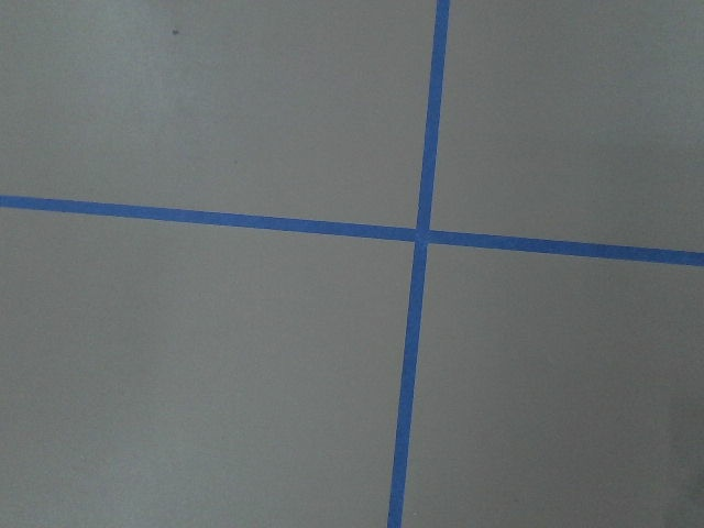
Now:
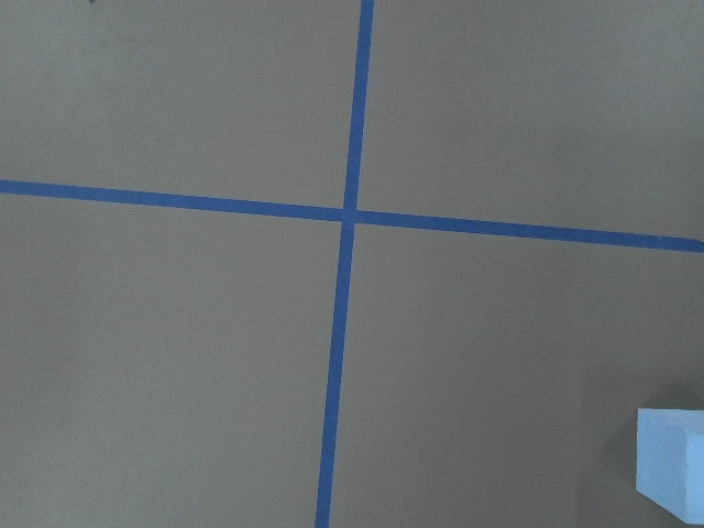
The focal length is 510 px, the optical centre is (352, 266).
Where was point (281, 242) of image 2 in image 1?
[353, 262]
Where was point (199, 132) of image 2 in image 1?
[275, 155]
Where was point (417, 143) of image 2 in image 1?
[491, 162]
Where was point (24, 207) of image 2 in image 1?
[111, 227]
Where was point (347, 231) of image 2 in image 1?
[419, 251]
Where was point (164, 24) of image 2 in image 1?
[242, 51]
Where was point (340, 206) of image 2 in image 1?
[413, 226]
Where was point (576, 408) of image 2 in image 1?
[660, 437]
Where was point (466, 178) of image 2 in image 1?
[542, 197]
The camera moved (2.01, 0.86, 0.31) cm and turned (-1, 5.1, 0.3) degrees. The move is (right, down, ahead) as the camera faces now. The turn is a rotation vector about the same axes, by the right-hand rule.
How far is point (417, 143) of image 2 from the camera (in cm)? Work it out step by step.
Match in image 1: (491, 162)
Lens distortion: small
Corrected for the turn = (491, 162) rotated by (1, -5.1, -0.3) degrees = (443, 154)
Shift in x = 443 - 417 = 26 px
Pixels from centre = 443 - 352 = 91 px
Depth = (focal length * move right - pixels from centre * move ahead) / shift = (510 * 2.01 - 91 * 0.31) / 26 = (1025.1 - 28.21) / 26 = 996.89 / 26 = 38.3 cm
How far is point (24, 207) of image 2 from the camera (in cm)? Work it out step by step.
Match in image 1: (111, 227)
Lens distortion: small
Corrected for the turn = (111, 227) rotated by (1, -5.1, -0.3) degrees = (52, 217)
Shift in x = 52 - 24 = 28 px
Pixels from centre = 52 - 352 = -300 px
Depth = (focal length * move right - pixels from centre * move ahead) / shift = (510 * 2.01 - (-300) * 0.31) / 28 = (1025.1 - (-93)) / 28 = 1118.1 / 28 = 39.9 cm
